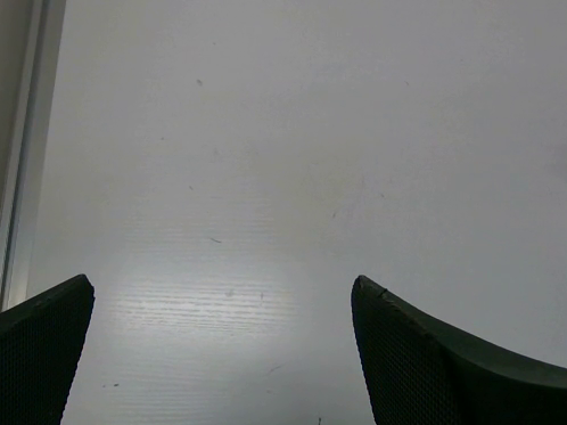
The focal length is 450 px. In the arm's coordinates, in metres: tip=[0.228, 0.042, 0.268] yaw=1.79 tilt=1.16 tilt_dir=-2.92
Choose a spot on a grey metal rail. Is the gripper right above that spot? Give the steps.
Grey metal rail: pixel (26, 160)
Where the gripper would land: (238, 331)
Gap right in the picture ≈ -0.221 m
Gap up in the picture ≈ 0.173 m
Picture right, in the arm's axes = (cos(yaw), sin(yaw)) = (cos(1.79), sin(1.79)) = (-0.217, 0.976)
Picture up, in the arm's axes = (-sin(yaw), cos(yaw)) = (-0.976, -0.217)
Move = gap right * picture right + gap up * picture up = -0.221 * (-0.217, 0.976) + 0.173 * (-0.976, -0.217) = (-0.121, -0.253) m
Goal = tip + move = (0.228, 0.042) + (-0.121, -0.253) = (0.107, -0.211) m
Length of the move = sqrt((-0.121)^2 + (-0.253)^2) = 0.280 m
Lined up (within 0.02 m)? 0.280 >= 0.02, so no
